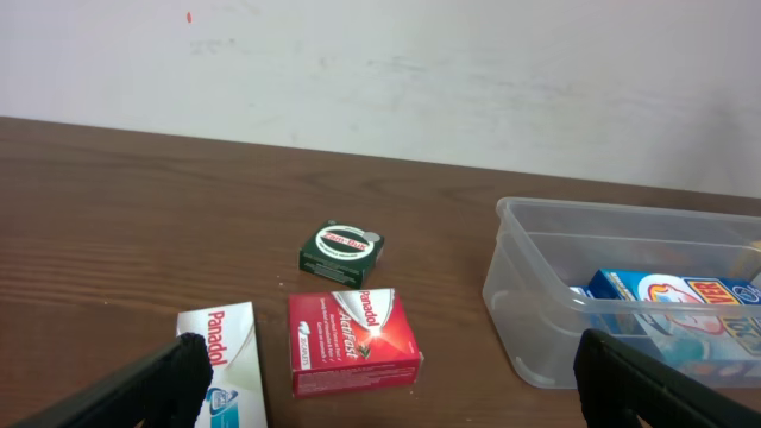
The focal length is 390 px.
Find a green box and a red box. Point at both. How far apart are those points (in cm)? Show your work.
Green box: pixel (339, 253), depth ≈ 35.8 cm
Red box: pixel (354, 352), depth ≈ 26.1 cm
Gap in the image plane ≈ 6.1 cm
Depth gap = 35.8 − 26.1 = 9.7 cm
Distance = √(gap in the image plane² + depth gap²) = √(6.1² + 9.7²) = 11.5 cm
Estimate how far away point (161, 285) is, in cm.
32.6
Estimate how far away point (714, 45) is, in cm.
55.8
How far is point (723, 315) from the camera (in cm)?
24.5
